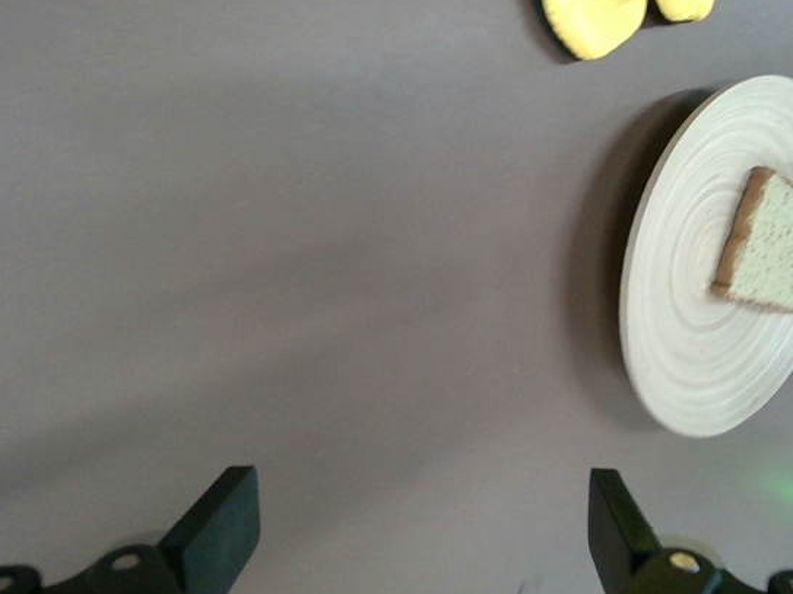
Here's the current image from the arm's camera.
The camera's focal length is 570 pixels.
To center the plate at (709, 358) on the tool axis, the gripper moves 9.2 in right and 1.2 in down.
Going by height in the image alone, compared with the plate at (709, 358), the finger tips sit lower.
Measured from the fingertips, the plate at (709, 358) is 16.3 in away.
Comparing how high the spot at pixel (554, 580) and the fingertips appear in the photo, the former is lower.
